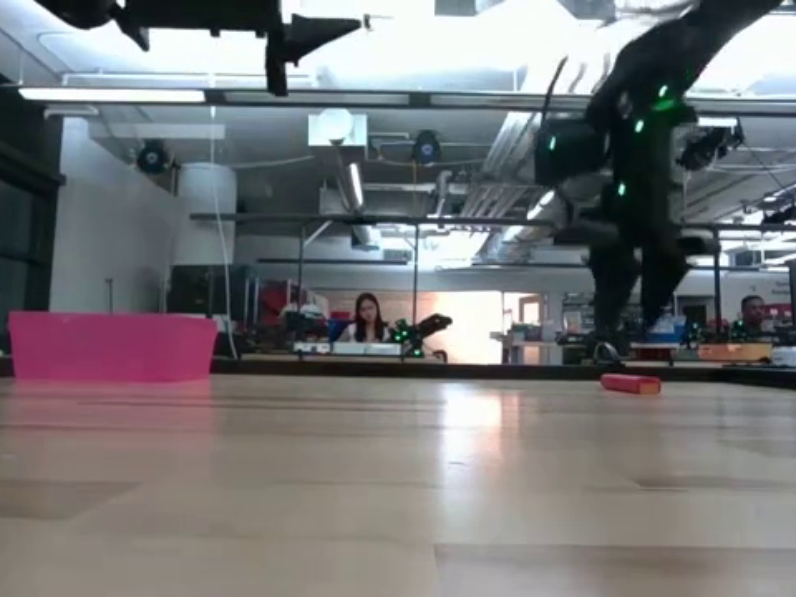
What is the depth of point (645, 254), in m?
0.563
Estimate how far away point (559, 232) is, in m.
0.506
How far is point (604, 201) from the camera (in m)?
0.549
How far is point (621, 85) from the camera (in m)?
0.516
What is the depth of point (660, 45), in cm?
50.3
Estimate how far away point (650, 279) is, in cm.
55.0
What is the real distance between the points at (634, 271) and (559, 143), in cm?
15.3
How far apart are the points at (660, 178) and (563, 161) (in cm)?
9.5
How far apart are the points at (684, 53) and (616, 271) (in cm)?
20.5
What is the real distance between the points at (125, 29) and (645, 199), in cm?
50.3
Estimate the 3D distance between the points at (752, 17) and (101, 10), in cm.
58.9
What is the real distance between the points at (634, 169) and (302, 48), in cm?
34.2
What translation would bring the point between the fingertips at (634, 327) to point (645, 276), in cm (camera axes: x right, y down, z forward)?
1.9, -5.2, 1.6
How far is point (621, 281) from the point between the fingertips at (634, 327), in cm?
5.9
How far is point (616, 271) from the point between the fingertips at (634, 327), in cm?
6.4
